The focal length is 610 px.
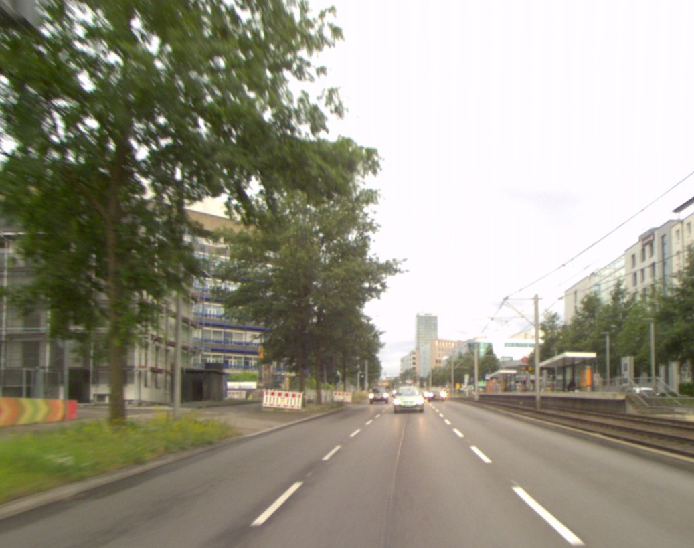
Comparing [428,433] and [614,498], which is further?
[428,433]

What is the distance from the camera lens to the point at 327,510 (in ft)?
25.5

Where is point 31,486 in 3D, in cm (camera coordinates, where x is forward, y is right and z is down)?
(876, -449, 306)

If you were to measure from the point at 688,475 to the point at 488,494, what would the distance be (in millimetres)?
3439

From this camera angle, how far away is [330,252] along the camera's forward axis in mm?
41146

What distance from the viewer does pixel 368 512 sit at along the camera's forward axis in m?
7.56

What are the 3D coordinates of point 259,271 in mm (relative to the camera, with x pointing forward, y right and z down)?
(34781, -4622, 66)

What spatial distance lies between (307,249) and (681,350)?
40356mm

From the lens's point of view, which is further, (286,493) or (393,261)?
(393,261)

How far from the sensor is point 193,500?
355 inches

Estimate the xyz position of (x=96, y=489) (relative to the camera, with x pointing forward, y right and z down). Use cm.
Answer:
(973, -399, 347)

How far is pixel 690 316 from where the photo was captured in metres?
52.0

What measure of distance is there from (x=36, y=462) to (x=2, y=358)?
31.9 m

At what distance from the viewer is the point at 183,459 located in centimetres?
1345

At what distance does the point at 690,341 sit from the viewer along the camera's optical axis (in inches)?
1976

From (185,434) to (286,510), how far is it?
9.29 m

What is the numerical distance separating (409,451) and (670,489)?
699cm

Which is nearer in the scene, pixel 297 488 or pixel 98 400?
pixel 297 488

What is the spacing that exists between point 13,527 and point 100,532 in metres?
1.29

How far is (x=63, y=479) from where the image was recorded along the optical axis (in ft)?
31.7

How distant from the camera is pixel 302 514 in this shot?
7.64 m

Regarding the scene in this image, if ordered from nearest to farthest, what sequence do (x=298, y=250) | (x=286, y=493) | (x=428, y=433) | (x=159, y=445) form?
(x=286, y=493) → (x=159, y=445) → (x=428, y=433) → (x=298, y=250)

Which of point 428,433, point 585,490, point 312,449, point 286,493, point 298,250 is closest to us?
point 585,490
